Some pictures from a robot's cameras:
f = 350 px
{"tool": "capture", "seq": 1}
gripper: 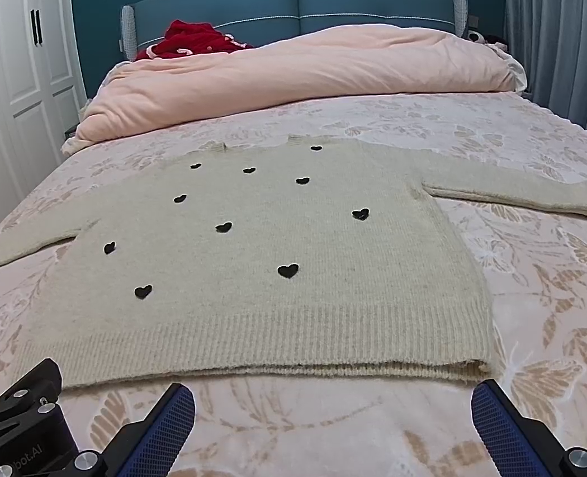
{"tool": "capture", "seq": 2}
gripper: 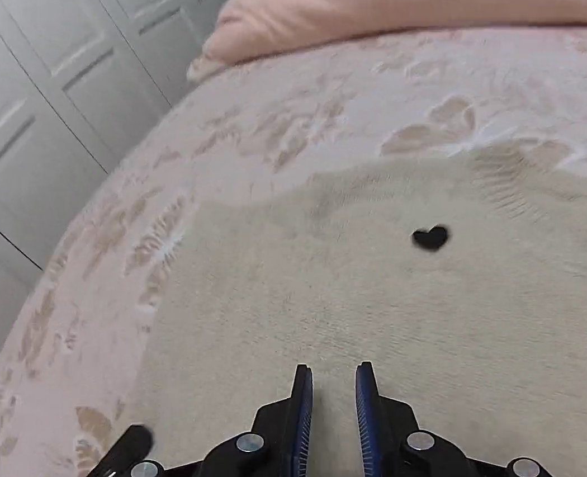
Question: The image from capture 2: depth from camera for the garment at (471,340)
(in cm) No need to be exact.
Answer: 13

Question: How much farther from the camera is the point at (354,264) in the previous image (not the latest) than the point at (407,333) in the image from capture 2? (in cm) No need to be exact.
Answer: 19

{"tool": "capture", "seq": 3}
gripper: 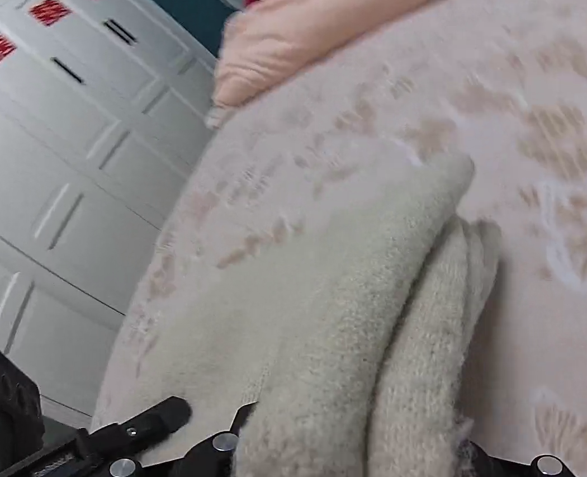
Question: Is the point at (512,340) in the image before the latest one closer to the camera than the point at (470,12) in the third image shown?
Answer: yes

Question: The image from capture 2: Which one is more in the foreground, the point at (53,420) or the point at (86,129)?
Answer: point at (53,420)

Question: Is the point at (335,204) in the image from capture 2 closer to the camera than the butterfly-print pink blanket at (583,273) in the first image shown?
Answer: yes

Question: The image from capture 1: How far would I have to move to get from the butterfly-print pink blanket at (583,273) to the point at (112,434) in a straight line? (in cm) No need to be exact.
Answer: 50

